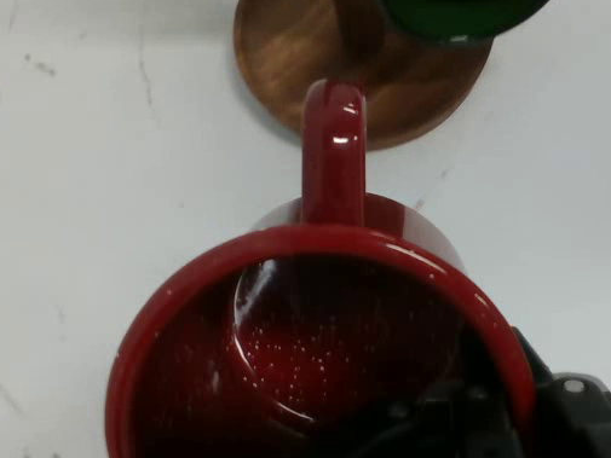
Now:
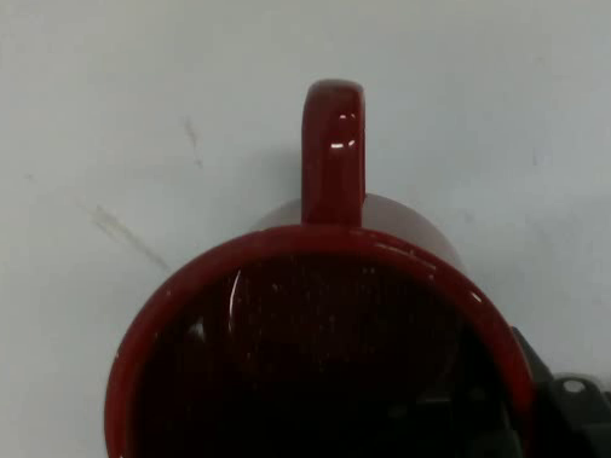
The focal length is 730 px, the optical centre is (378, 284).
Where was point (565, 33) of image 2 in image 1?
hidden
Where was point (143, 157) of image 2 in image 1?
[19, 320]
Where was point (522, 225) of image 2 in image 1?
hidden
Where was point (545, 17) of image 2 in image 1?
hidden
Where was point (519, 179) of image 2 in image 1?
hidden
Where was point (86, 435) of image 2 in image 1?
out of view
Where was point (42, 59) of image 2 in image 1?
out of view
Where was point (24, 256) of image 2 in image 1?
out of view
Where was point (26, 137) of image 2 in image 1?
out of view
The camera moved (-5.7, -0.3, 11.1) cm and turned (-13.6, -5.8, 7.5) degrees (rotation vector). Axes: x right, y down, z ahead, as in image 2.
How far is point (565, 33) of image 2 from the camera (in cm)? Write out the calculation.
In image 1: hidden, so can't triangulate
Depth ≈ 26.2 cm
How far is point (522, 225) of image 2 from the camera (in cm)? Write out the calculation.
In image 1: hidden, so can't triangulate
Depth ≈ 26.3 cm
